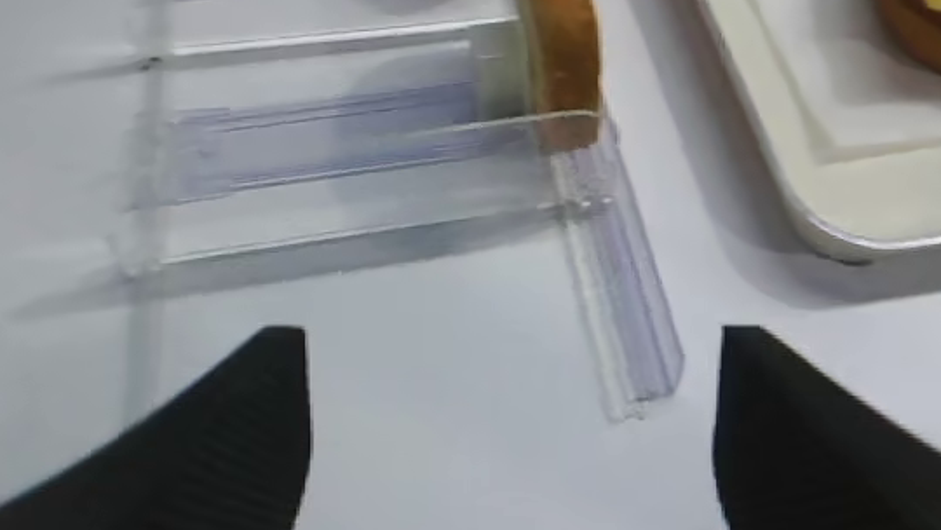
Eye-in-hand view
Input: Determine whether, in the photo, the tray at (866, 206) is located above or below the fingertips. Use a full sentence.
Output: The tray at (866, 206) appears above the fingertips in the photo.
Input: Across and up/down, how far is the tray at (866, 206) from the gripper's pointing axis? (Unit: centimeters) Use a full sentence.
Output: It's 12.9 cm right and 4.9 cm down in the gripper's frame.
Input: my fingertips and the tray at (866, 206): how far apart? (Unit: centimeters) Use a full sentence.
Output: The gap between the jaw tips and the tray at (866, 206) is about 22.9 cm.
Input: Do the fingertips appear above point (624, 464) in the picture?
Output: Yes.
